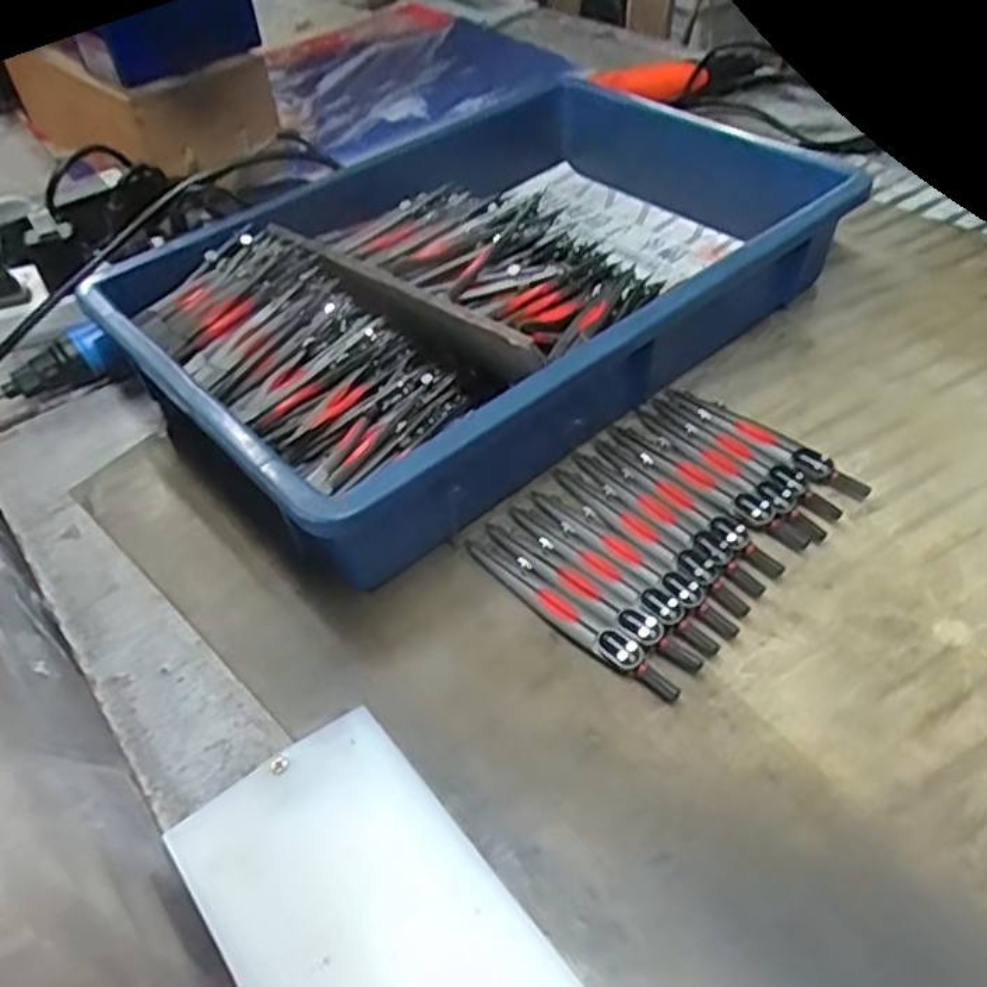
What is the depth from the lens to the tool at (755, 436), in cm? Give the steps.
Opposite edges: (675, 390), (867, 497)
Physical span across the view ≈ 12.5 cm
Span in pixels = √((867 - 675)² + (497 - 390)²) = 220 px
Focal length ≈ 810 px
Depth = focal length × physical span / span in pixels = 810 × 12.5 / 220 = 46.0 cm
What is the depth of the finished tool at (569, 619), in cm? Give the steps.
Opposite edges: (469, 553), (680, 693)
Physical span across the view ≈ 12.0 cm
Span in pixels = √((680 - 469)² + (693 - 553)²) = 253 px
Depth = focal length × physical span / span in pixels = 810 × 12.0 / 253 = 38.4 cm
